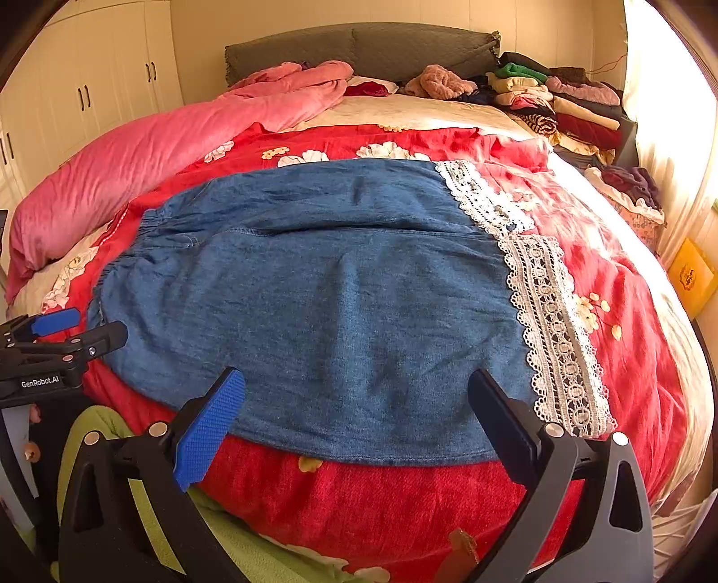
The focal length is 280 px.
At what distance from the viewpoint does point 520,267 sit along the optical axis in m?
0.218

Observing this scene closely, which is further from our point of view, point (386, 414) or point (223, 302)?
point (223, 302)

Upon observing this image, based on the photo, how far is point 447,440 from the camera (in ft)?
0.461

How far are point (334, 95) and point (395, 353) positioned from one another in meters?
1.382

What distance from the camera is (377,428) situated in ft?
0.491

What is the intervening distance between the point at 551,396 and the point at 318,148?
0.483 m

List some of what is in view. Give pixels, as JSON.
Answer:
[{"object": "grey headboard", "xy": [359, 50]}]

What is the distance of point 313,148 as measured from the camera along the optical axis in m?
0.433

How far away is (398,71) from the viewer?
57.58 inches

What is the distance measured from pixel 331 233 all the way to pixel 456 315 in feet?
0.480

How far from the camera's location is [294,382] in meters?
0.168

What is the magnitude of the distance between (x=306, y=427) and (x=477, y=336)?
13.1 cm

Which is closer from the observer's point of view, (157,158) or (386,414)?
(386,414)

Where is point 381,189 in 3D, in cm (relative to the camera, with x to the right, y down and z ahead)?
(3.2, -13.3, 32.8)

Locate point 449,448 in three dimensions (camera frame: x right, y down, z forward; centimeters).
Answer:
(5.5, 9.0, 13.7)

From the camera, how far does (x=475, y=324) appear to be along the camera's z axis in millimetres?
191

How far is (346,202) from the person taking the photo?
1.034 ft
